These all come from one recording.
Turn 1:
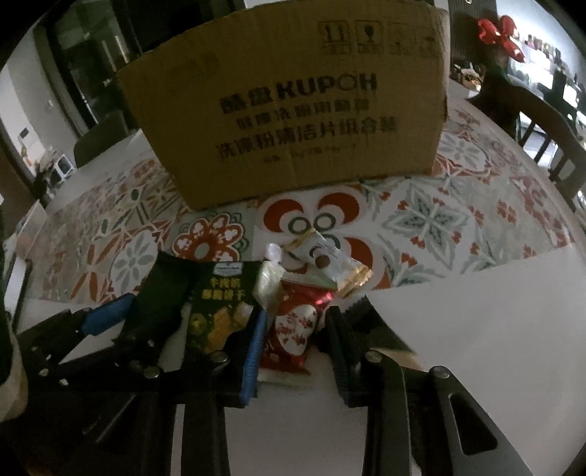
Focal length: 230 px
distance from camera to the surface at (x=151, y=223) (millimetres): 224
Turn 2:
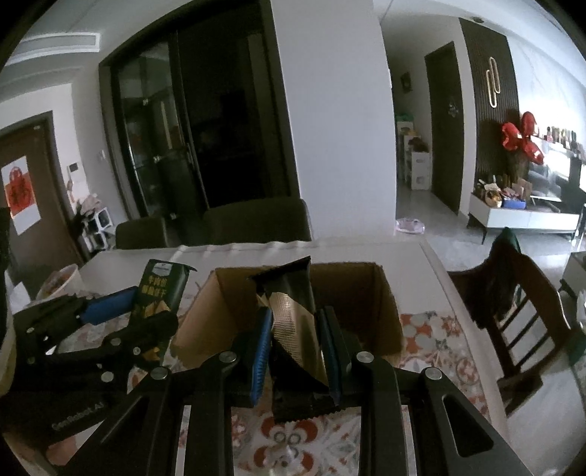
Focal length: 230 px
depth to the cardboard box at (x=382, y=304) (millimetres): 258
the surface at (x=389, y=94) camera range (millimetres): 1039
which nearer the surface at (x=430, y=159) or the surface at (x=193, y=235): surface at (x=193, y=235)
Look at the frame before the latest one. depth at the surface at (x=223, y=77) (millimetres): 114
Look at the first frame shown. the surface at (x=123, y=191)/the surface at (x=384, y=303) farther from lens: surface at (x=123, y=191)
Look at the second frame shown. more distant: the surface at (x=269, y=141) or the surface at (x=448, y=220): surface at (x=448, y=220)
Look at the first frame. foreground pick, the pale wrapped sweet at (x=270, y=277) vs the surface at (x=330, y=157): pale wrapped sweet at (x=270, y=277)
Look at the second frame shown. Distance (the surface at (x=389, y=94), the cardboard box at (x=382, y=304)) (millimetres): 1260
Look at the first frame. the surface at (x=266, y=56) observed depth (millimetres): 106
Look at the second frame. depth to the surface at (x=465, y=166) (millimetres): 1925
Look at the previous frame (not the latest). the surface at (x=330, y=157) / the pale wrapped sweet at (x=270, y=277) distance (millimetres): 103
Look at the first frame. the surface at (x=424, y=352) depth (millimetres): 103
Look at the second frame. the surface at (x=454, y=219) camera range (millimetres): 2206
